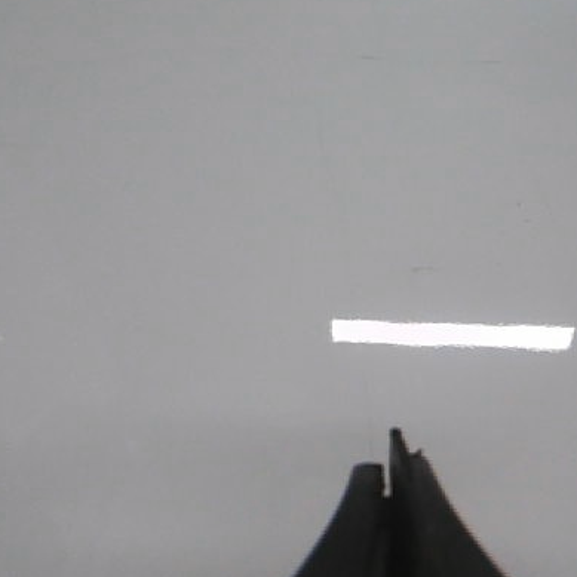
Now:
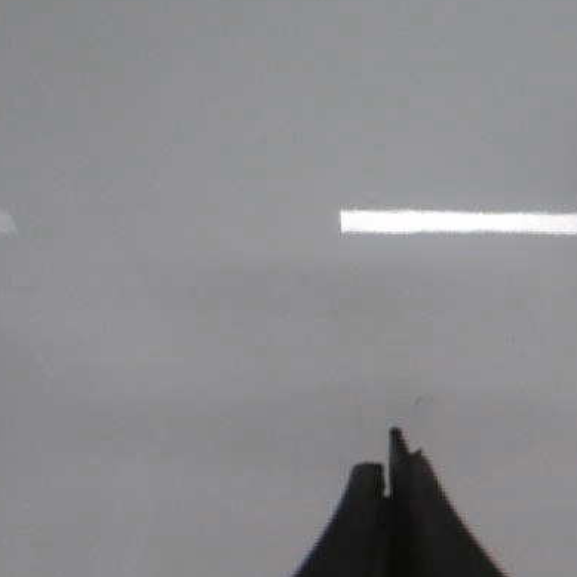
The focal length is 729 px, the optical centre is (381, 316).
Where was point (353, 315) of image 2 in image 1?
[344, 177]
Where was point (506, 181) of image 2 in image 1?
[507, 38]
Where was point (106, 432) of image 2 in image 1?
[63, 304]
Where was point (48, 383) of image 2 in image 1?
[4, 249]
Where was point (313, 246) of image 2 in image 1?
[302, 104]
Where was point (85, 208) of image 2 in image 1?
[62, 62]
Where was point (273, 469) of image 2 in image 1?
[250, 348]
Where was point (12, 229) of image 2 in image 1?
out of view
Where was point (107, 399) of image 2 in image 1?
[68, 268]
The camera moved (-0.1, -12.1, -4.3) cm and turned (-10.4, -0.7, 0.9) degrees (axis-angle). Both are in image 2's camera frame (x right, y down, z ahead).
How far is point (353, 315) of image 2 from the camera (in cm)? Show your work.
Same point in image 1: (344, 177)
Lens distortion: small
With the camera's turn undone = (344, 177) rotated by (10.4, 0.7, -0.9) degrees = (348, 34)
Disparity in y = 34 - 315 = -281 px
Pixels from centre = 34 - 316 = -282 px
Depth = (focal length · move down - pixels from centre · move ahead) / disparity = (729 · (-12.1) - (-282) · (-4.3)) / (-281) = (-8820.9 - 1212.6) / (-281) = -10033.5 / (-281) = 35.7 cm
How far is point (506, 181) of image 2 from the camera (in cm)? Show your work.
Same point in image 1: (507, 38)
Lens distortion: small
With the camera's turn undone = (507, 38) rotated by (10.4, 0.7, -0.9) degrees = (523, -130)
Disparity in y = -130 - 181 = -311 px
Pixels from centre = -130 - 316 = -446 px
Depth = (focal length · move down - pixels from centre · move ahead) / disparity = (729 · (-12.1) - (-446) · (-4.3)) / (-311) = (-8820.9 - 1917.8) / (-311) = -10738.7 / (-311) = 34.5 cm
